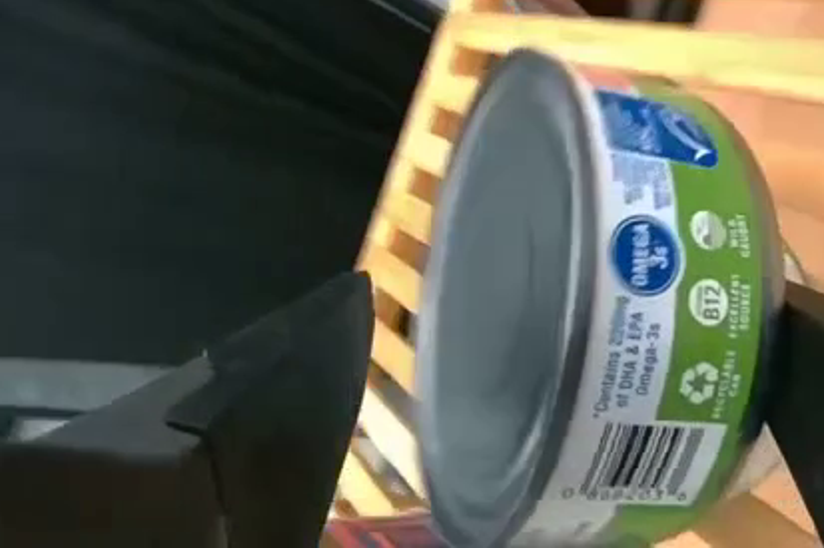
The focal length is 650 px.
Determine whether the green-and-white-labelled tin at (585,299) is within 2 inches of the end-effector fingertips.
Yes.
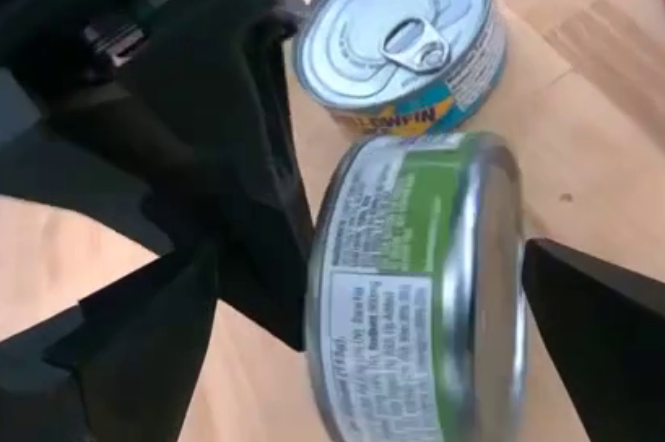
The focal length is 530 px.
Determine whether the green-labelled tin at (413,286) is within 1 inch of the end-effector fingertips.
Yes.
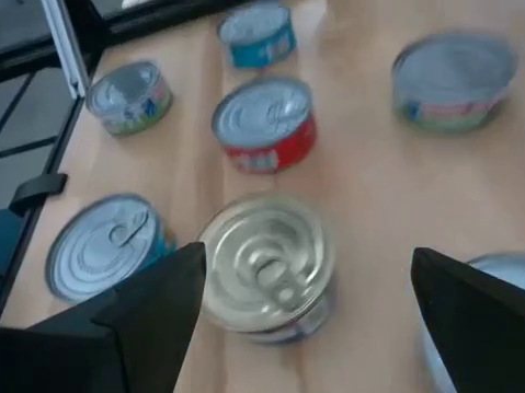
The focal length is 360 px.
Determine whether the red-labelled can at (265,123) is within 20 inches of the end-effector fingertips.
Yes.
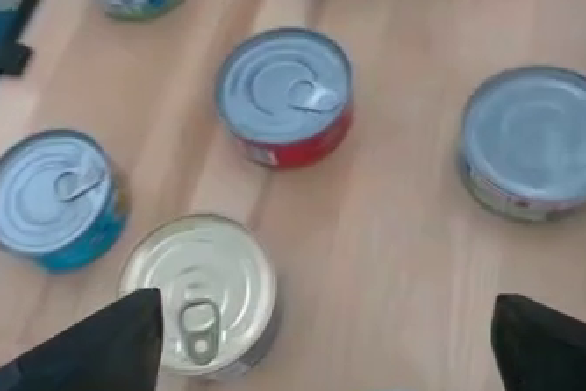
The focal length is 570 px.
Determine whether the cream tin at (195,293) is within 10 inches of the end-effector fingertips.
Yes.
